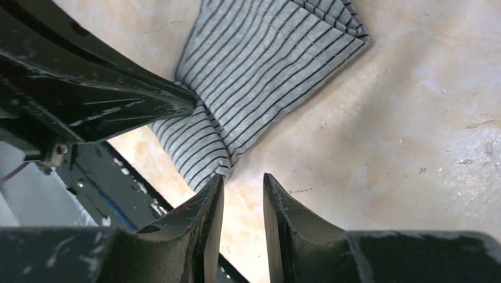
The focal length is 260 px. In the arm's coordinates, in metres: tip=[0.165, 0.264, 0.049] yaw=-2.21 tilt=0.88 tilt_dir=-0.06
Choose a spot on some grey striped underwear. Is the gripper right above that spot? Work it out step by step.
Grey striped underwear: pixel (268, 46)
Where the gripper would land: (274, 165)
Error right in the picture ≈ 0.003 m
Error up in the picture ≈ 0.076 m
Picture right, in the arm's axes = (cos(yaw), sin(yaw)) = (cos(-2.21), sin(-2.21)) = (-0.597, -0.803)
Picture up, in the arm's axes = (-sin(yaw), cos(yaw)) = (0.803, -0.597)
Move = error right · picture right + error up · picture up = 0.003 · (-0.597, -0.803) + 0.076 · (0.803, -0.597) = (0.059, -0.048) m
New position = tip + move = (0.165, 0.264) + (0.059, -0.048) = (0.224, 0.216) m
Distance to move = √(0.059² + (-0.048)²) = 0.076 m
Lined up (within 0.02 m)? 0.076 ≥ 0.02, so no
